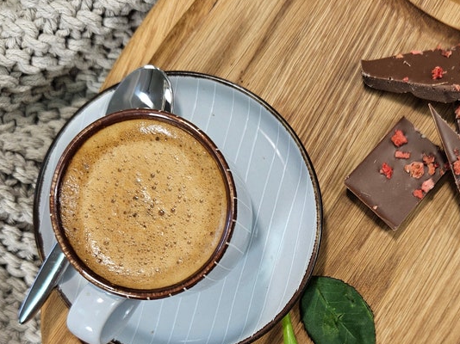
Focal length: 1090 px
the metal teaspoon at [121, 98] aperture needed:
0.030 meters
the metal teaspoon at [121, 98] max extent:
0.139 meters
